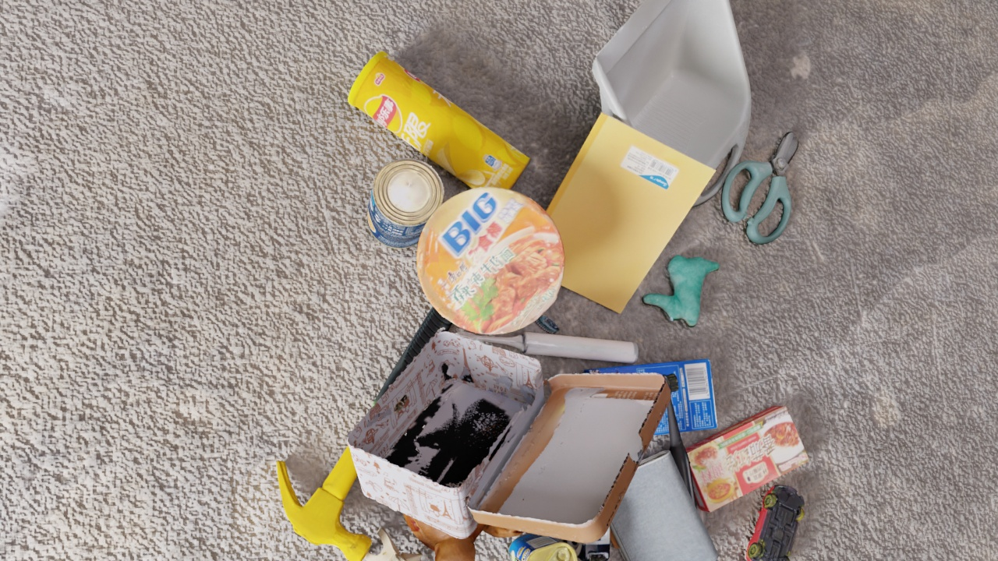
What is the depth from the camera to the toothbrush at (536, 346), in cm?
83.9
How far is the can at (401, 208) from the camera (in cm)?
78.4
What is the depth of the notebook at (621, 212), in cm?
82.2
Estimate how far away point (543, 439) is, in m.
0.61
